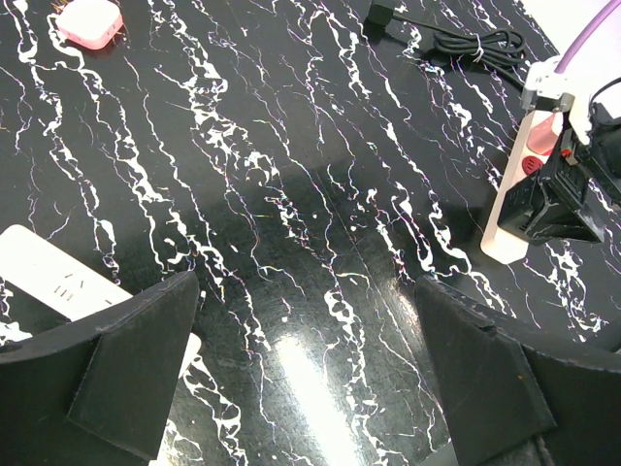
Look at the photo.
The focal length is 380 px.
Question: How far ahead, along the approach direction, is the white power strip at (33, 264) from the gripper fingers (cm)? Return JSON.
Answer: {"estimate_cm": 11.2}

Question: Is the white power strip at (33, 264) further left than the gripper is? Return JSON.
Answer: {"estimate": true}

